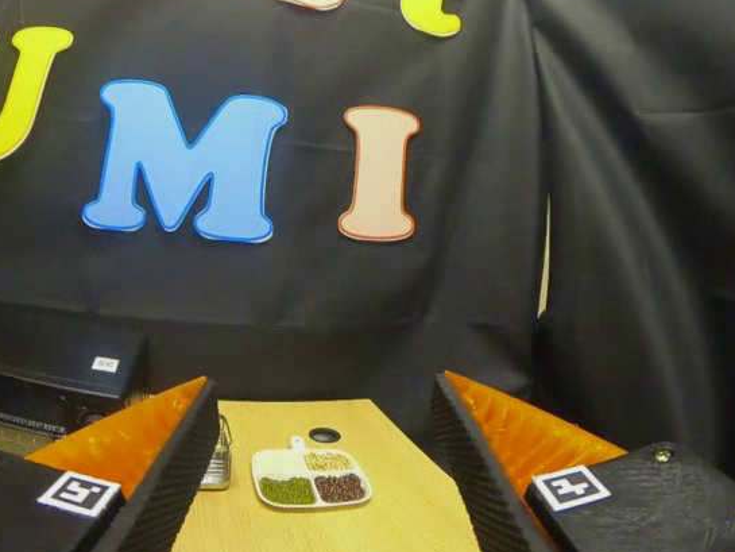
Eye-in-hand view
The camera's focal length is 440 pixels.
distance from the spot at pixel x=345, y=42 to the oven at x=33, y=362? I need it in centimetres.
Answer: 79.1 centimetres.
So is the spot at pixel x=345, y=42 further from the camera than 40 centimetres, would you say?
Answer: Yes.
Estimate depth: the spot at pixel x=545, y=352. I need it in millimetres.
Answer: 896 millimetres.
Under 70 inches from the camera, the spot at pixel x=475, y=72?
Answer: Yes.
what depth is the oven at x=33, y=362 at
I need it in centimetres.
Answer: 36.8 centimetres.
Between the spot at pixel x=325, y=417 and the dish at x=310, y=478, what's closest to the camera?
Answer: The dish at x=310, y=478.
